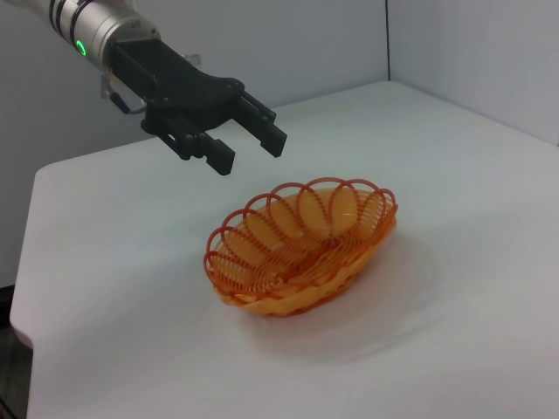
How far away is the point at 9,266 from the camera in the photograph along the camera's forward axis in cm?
104.0

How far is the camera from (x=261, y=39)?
32.81 inches

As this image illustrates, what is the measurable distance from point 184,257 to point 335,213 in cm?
15.0

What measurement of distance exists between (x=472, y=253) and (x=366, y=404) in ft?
0.592

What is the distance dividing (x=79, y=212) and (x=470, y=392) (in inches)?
19.13

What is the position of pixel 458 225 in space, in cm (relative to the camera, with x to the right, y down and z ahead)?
(15.9, 1.4, 48.7)

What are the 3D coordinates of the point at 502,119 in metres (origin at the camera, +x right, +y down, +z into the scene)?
(0.277, -0.116, 0.678)

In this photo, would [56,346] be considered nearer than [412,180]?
Yes

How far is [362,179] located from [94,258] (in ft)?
0.980

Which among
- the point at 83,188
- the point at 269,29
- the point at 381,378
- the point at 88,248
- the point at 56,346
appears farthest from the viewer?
the point at 269,29

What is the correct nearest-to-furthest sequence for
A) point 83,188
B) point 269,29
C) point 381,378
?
point 381,378
point 83,188
point 269,29

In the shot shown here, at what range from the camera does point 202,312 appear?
1.410 feet

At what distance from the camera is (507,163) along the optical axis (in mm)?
582

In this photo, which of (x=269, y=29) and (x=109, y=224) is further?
(x=269, y=29)

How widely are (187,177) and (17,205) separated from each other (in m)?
0.489

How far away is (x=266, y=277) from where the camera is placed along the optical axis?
0.455 meters

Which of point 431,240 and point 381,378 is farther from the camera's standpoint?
point 431,240

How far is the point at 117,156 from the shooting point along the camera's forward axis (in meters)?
0.788

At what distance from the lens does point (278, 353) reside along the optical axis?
1.229ft

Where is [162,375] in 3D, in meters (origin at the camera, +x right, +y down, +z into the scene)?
(-0.086, 0.116, 0.373)

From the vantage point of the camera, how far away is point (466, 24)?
0.694 meters

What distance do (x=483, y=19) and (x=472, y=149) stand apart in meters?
0.170

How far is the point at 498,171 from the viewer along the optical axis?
1.863 ft
